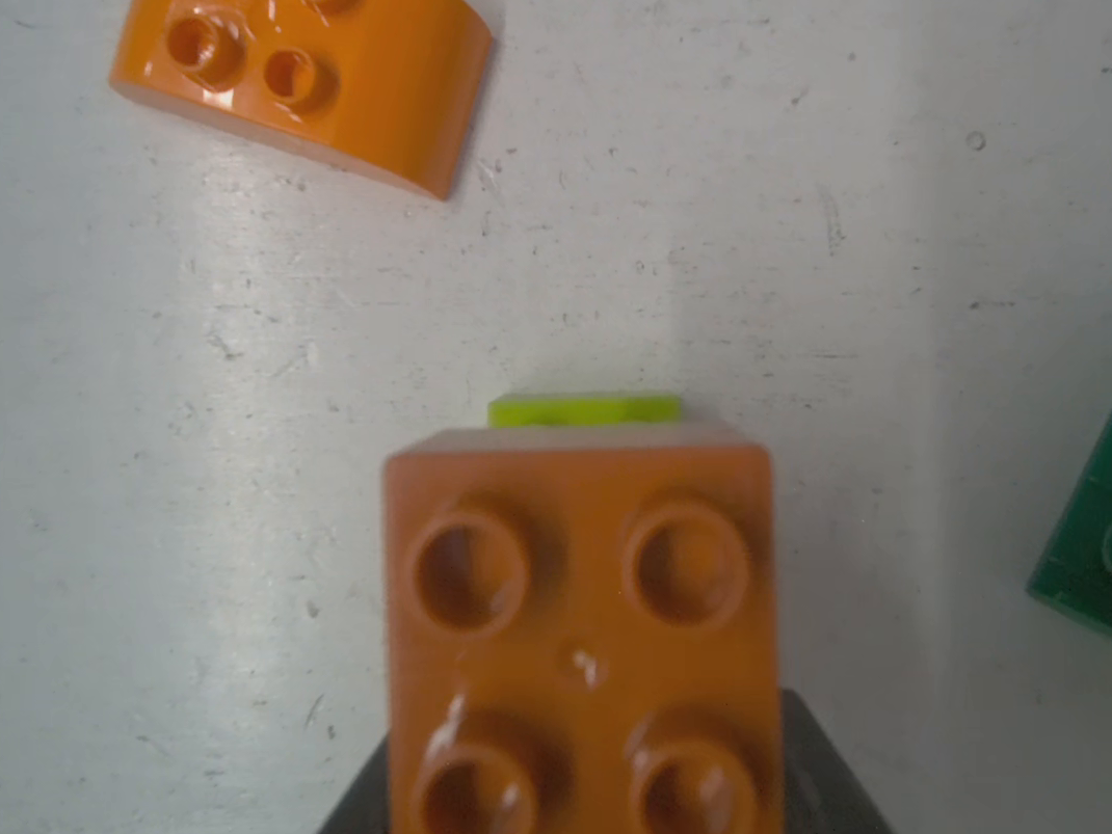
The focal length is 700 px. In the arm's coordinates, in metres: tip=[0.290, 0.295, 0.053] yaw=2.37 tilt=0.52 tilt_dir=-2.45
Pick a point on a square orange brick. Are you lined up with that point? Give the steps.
Square orange brick: at (577, 627)
Spot straight below the gripper: (559, 631)
Error right in the picture: about -0.004 m
Error up in the picture: about 0.024 m
Picture right, in the arm's axes = (cos(yaw), sin(yaw)) = (cos(2.37), sin(2.37)) = (-0.717, 0.697)
Picture up, in the arm's axes = (-sin(yaw), cos(yaw)) = (-0.697, -0.717)
Move = error right * picture right + error up * picture up = -0.004 * (-0.717, 0.697) + 0.024 * (-0.697, -0.717) = (-0.014, -0.020) m
Goal = tip + move = (0.290, 0.295) + (-0.014, -0.020) = (0.276, 0.275) m
Distance to move = sqrt((-0.014)^2 + (-0.020)^2) = 0.024 m
Lined up (within 0.02 m)? 0.024 >= 0.02, so no
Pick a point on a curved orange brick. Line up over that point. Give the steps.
Curved orange brick: at (301, 41)
Spot straight below the gripper: (559, 631)
Error right in the picture: about -0.045 m
Error up in the picture: about 0.097 m
Picture right, in the arm's axes = (cos(yaw), sin(yaw)) = (cos(2.37), sin(2.37)) = (-0.717, 0.697)
Picture up, in the arm's axes = (-sin(yaw), cos(yaw)) = (-0.697, -0.717)
Move = error right * picture right + error up * picture up = -0.045 * (-0.717, 0.697) + 0.097 * (-0.697, -0.717) = (-0.035, -0.101) m
Goal = tip + move = (0.290, 0.295) + (-0.035, -0.101) = (0.255, 0.194) m
Distance to move = sqrt((-0.035)^2 + (-0.101)^2) = 0.107 m
Already lined up (within 0.02 m)? 0.107 >= 0.02, so no
